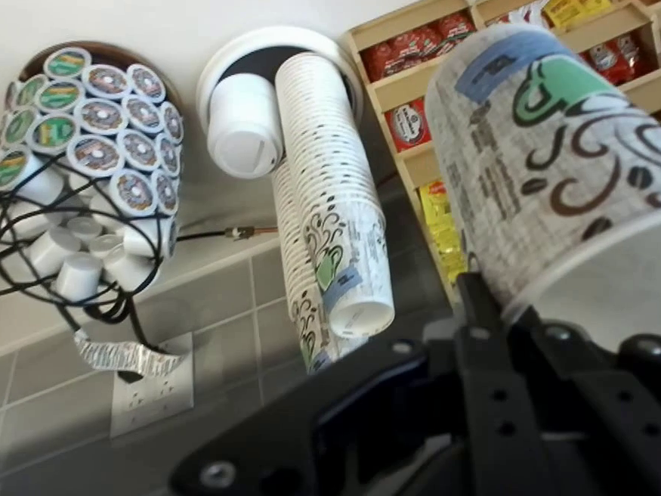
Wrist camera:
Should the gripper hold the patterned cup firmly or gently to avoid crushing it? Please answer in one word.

Gently

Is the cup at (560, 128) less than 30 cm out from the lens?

Yep

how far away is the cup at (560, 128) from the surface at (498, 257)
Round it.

4 cm

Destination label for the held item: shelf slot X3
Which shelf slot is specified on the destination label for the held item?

The destination label specifies shelf slot X3.

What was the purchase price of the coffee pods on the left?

Cannot tell from the photo

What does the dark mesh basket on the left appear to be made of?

Dark metal wire

